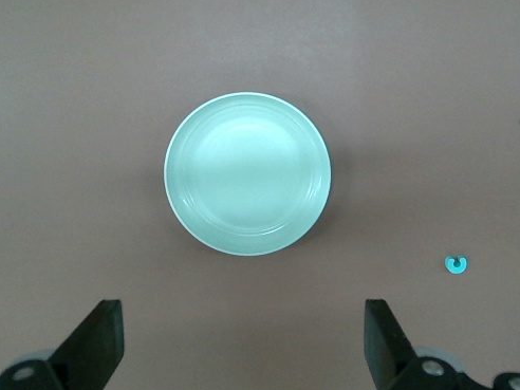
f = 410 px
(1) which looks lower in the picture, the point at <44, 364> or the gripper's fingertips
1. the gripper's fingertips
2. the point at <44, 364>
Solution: 2
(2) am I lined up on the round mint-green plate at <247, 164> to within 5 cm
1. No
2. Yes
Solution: 2
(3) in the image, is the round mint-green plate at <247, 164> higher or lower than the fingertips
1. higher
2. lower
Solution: 1
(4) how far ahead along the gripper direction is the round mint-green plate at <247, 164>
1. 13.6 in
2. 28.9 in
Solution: 1
